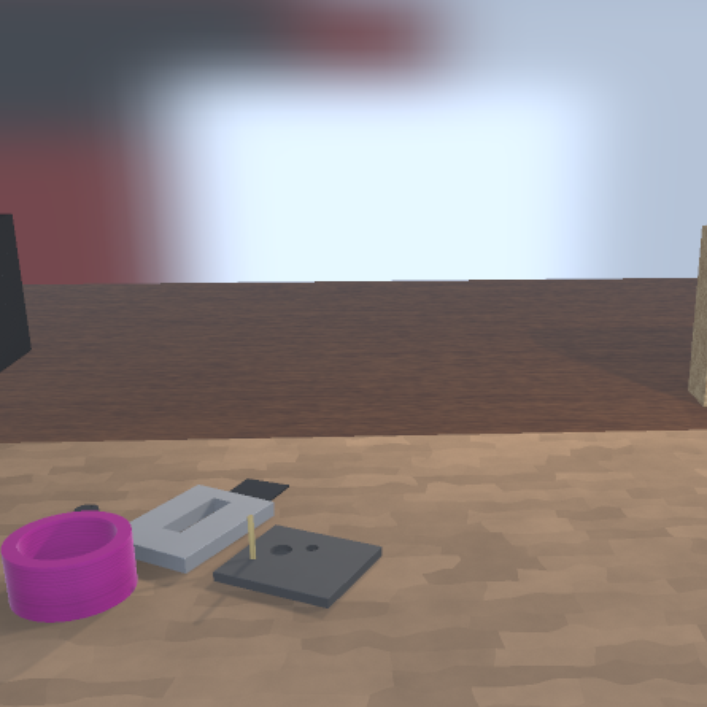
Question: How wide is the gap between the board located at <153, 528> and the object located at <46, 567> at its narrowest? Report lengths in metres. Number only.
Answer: 0.012

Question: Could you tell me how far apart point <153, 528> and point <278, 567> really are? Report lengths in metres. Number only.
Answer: 0.140

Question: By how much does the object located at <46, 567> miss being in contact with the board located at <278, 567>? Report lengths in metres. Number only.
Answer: 0.063

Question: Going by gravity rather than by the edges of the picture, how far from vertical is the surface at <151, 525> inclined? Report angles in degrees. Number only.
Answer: 90

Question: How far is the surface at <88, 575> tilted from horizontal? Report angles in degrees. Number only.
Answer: 90

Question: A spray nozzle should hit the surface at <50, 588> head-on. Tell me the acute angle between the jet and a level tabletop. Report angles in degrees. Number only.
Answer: 0

